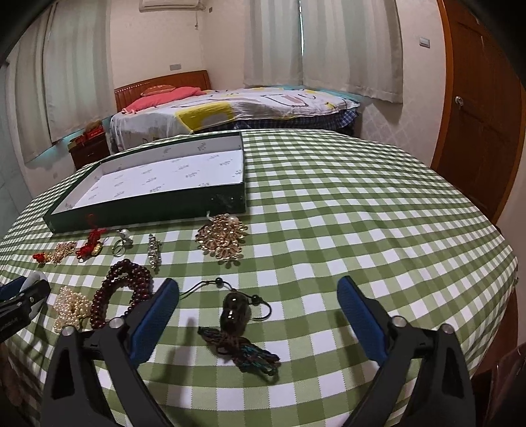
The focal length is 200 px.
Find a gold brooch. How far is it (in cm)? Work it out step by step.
Location: (220, 237)
Edge pixels: (198, 230), (244, 242)
Size in pixels = sqrt((244 - 198)^2 + (242 - 230)^2) = 48 px
Real size: about 4.4 cm
Depth = focal length * real size / size in pixels = 200 * 4.4 / 48 = 18.3 cm
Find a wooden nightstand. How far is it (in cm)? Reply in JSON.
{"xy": [94, 150], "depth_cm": 149.5}
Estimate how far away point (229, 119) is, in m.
0.66
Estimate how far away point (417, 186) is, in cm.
25.2
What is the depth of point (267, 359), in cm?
8.9
